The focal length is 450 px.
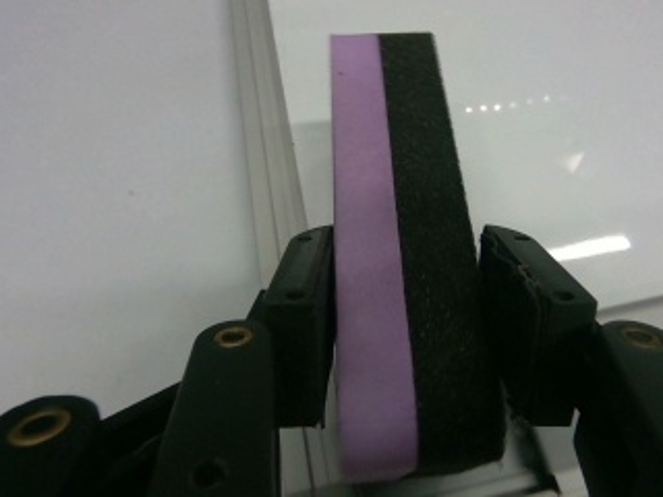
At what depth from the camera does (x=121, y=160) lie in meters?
0.18

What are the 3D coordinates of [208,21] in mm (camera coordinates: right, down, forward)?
(-59, -110, 221)

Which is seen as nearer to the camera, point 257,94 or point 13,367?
point 13,367

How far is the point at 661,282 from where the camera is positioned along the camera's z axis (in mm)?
132

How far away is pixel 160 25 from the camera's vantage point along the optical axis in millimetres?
222

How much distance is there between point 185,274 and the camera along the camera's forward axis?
0.16 m

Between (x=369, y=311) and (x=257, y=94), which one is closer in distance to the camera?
(x=369, y=311)

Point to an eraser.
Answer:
(405, 280)

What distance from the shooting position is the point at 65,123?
0.20 meters

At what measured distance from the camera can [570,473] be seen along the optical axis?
94mm

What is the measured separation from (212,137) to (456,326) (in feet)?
0.46

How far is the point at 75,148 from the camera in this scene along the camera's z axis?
190 millimetres

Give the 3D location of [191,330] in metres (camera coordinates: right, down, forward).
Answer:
(-0.045, 0.026, 0.149)

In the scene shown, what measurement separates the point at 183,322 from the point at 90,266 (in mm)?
43

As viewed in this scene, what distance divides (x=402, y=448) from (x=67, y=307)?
0.13m

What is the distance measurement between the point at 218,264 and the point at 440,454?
10.7 centimetres

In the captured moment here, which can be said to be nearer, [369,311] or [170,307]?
[369,311]

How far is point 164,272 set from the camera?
6.29 inches
